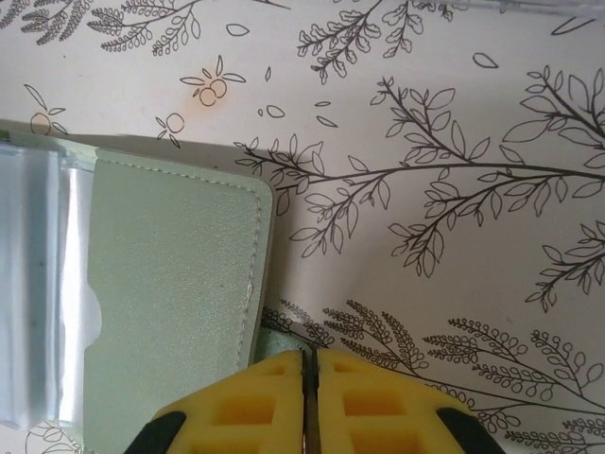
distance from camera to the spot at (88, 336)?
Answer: 0.120 m
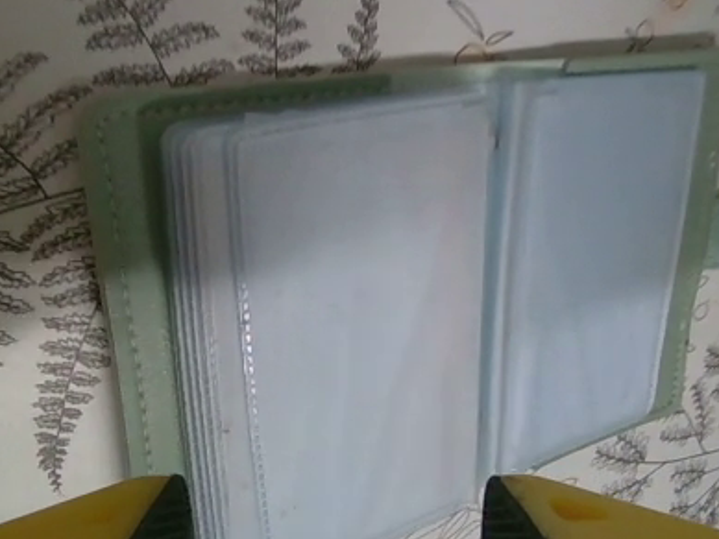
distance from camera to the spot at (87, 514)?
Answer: 0.079 m
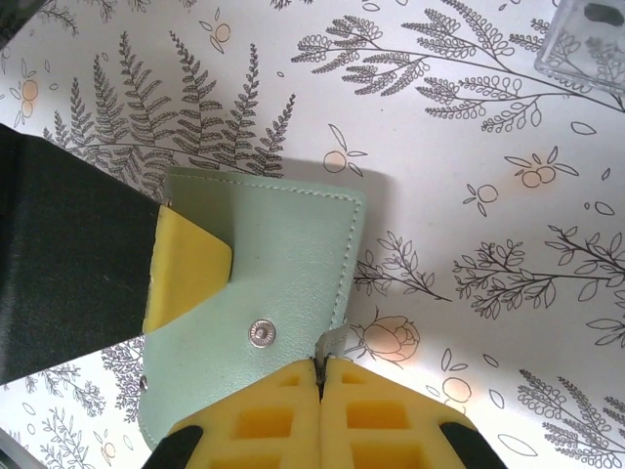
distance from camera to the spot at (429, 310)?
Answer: 0.127 m
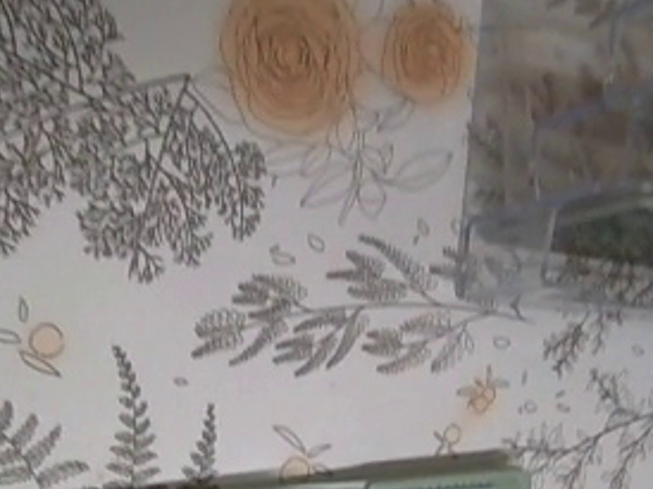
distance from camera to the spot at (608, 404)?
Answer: 0.298 m
